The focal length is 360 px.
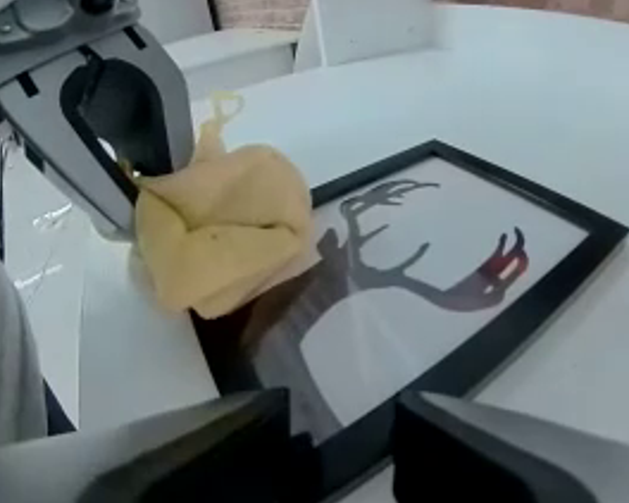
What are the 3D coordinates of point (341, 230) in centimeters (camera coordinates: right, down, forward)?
(1.6, -1.2, 20.5)

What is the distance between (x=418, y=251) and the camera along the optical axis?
0.181m

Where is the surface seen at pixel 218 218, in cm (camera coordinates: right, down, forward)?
(-4.5, -1.5, 16.6)

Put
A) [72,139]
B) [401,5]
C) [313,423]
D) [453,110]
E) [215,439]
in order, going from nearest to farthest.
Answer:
1. [215,439]
2. [313,423]
3. [72,139]
4. [453,110]
5. [401,5]

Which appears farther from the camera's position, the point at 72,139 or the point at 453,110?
the point at 453,110

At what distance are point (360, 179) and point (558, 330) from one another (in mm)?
151

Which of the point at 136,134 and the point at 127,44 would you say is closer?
the point at 127,44

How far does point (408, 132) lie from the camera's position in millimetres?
306

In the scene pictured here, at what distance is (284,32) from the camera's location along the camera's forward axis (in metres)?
1.212

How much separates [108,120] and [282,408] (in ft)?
0.633

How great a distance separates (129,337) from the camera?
0.585ft

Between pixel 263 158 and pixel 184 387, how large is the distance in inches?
4.43

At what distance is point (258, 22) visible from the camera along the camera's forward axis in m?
1.519

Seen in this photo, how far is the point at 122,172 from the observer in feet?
0.551

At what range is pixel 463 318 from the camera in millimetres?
147

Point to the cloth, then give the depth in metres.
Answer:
(225, 222), 0.166 metres

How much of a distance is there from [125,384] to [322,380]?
0.093m

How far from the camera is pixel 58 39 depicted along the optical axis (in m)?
0.139
